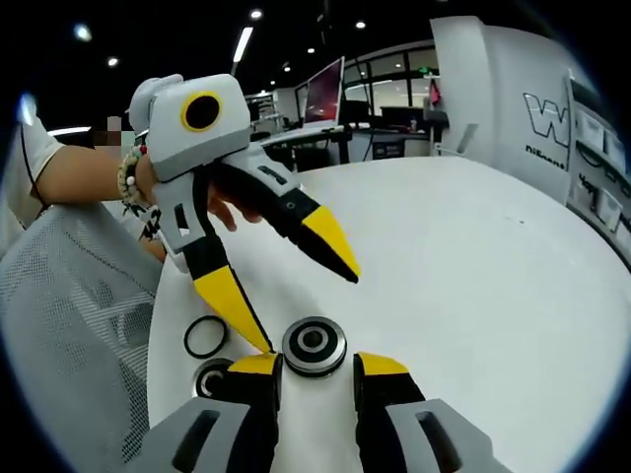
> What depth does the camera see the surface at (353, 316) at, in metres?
Approx. 0.158 m.
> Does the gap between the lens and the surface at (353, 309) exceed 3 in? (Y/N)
Y.
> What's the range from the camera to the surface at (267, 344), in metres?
Approx. 0.093 m.
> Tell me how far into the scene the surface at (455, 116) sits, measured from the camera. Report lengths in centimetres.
Approx. 137.2 cm.
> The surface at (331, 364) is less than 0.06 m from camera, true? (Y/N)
N.
